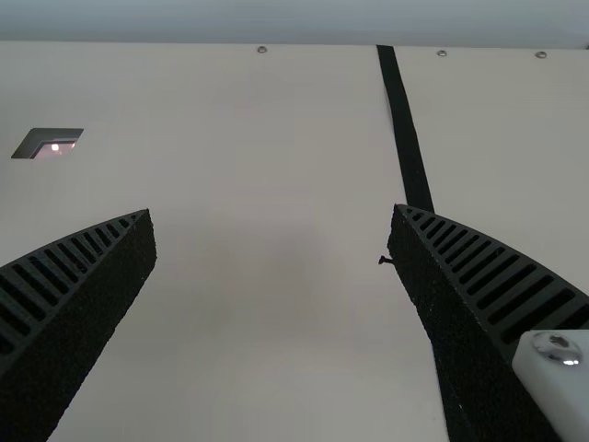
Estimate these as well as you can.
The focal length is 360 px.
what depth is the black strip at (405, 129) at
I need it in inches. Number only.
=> 16.1
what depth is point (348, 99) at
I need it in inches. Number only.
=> 17.4
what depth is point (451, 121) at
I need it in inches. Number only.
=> 16.5
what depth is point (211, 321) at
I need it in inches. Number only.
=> 10.8
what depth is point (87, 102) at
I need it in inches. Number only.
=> 17.3
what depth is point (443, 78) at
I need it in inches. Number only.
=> 18.5
